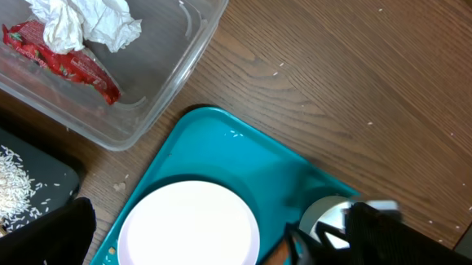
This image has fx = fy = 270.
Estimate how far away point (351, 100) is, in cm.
38.0
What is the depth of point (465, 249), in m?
0.431
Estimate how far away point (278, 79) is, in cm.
36.0
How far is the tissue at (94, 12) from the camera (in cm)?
27.6
